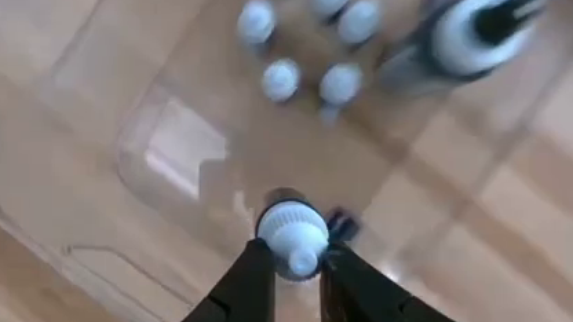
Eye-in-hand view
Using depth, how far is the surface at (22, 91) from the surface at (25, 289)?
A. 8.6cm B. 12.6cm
B

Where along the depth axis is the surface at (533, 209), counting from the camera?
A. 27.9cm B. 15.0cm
A

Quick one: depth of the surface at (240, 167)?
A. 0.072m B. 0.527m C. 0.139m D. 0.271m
D

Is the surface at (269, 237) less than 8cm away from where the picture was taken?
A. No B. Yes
A

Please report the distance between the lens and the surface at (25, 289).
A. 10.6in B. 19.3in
A

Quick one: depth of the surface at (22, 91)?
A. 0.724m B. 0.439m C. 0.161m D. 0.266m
D

